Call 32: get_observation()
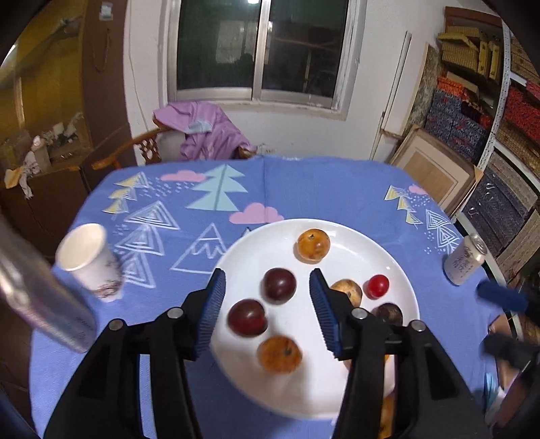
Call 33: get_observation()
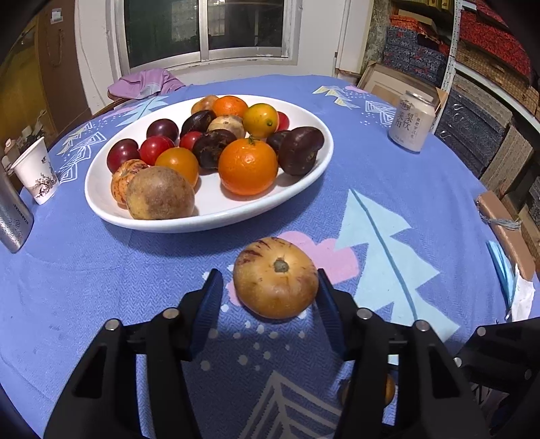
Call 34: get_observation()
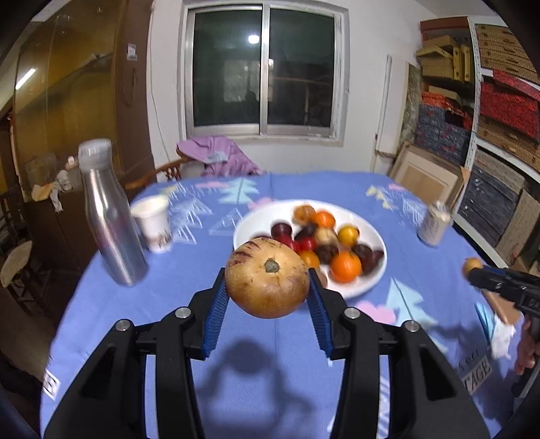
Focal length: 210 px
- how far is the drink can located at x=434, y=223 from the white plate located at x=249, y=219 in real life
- 39.5 centimeters
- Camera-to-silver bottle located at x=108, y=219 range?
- 21.4 centimeters
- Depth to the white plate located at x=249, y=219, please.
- 38.3 centimeters
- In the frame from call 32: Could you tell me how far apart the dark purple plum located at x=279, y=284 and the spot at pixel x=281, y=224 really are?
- 9.9 centimeters
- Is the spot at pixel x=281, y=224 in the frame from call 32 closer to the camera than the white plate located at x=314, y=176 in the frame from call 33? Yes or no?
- no
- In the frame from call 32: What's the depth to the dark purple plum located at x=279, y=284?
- 21.2 centimeters
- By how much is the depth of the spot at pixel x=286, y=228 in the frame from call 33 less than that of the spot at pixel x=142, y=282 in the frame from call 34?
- 12.4 centimeters
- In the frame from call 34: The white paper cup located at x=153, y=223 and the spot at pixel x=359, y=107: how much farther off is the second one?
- 92.8 centimeters
